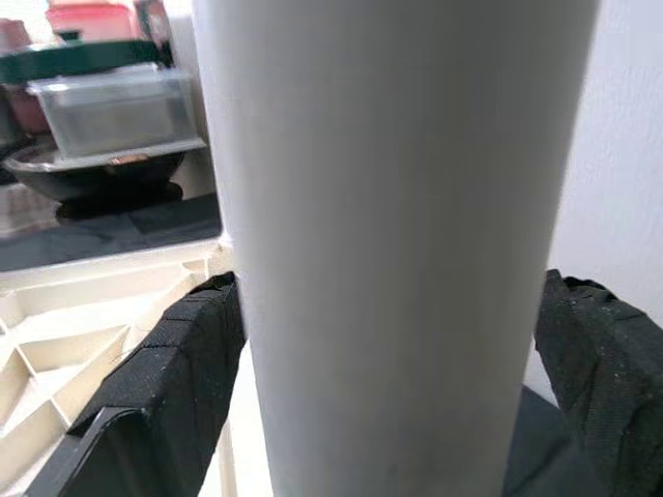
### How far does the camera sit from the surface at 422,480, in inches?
2.5

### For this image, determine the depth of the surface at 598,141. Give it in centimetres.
24.1

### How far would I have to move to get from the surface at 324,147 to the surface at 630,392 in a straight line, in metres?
0.056

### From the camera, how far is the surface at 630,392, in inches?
2.4

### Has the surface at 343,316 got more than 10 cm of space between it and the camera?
no

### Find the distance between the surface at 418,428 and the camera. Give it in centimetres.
5.8

